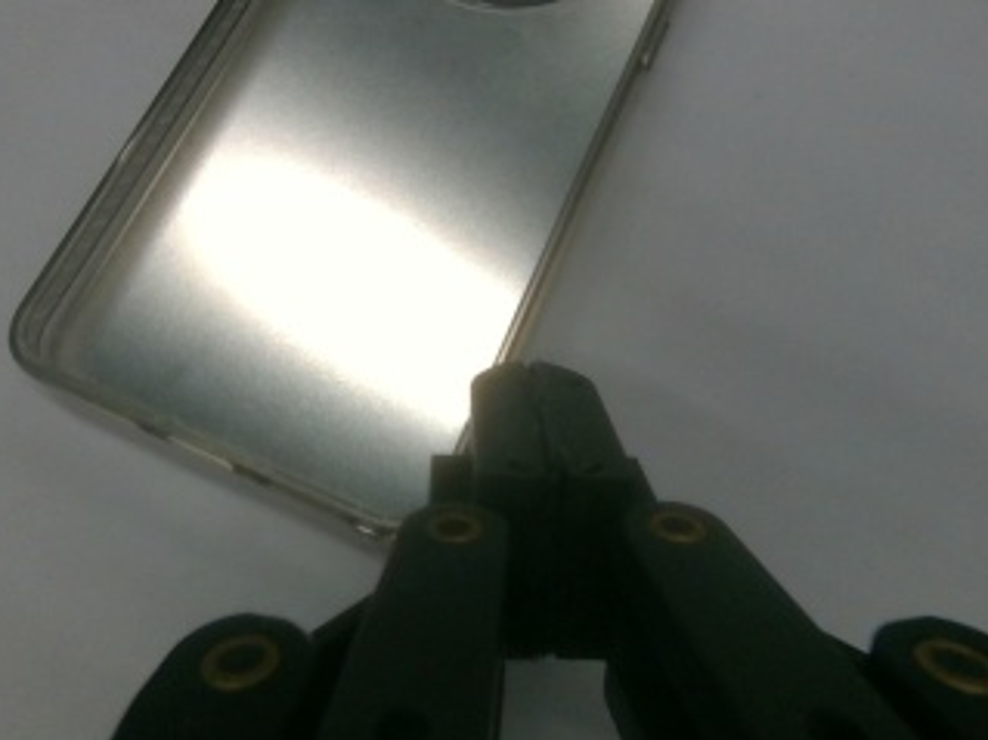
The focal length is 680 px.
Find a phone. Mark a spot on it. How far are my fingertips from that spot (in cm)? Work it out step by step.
Where the fingertips would meet: at (517, 410), depth ≈ 11.2 cm
Phone: at (289, 286), depth ≈ 12.3 cm
Forward = object depth − fingertip depth = 12.3 − 11.2 = 1.1 cm
Right of the fingertips ≈ -4.1 cm
Down from the fingertips ≈ -2.2 cm
Distance = √(forward² + right² + down²) = √(1.1² + (-4.1)² + (-2.2)²) = 4.8 cm
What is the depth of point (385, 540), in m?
0.090
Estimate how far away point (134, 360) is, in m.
0.120
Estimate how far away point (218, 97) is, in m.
0.134
